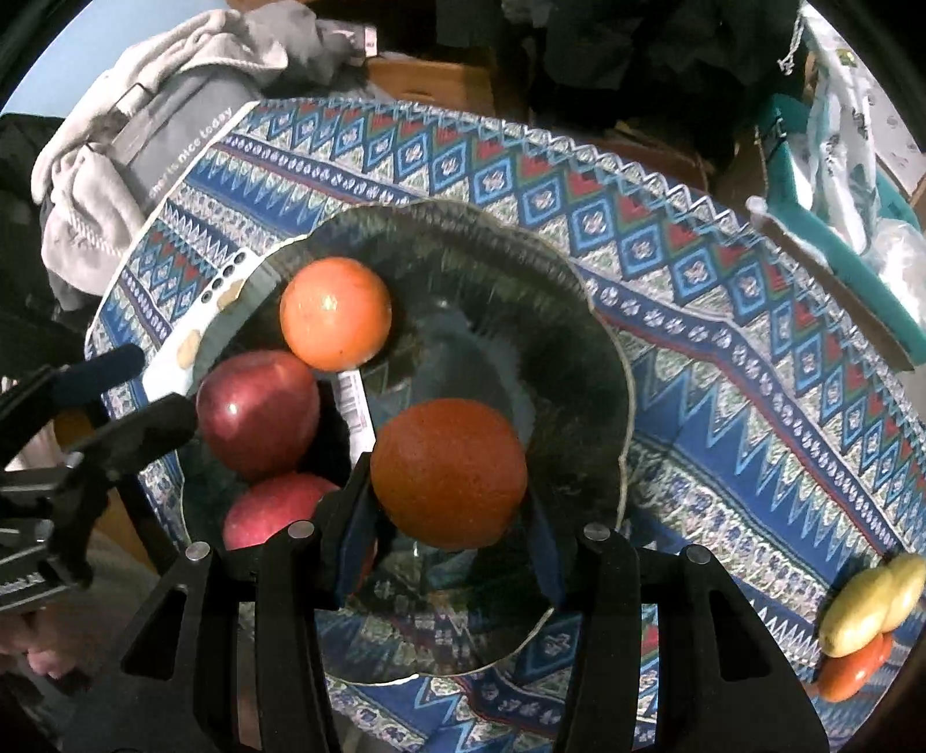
- closer to viewer the small orange seen at (x=335, y=309) vs the large orange seen at (x=448, y=466): the large orange
- the large orange seen at (x=448, y=466) - width: 1.7 in
- the large orange seen at (x=448, y=466)–the small orange seen at (x=335, y=309) distance: 4.5 in
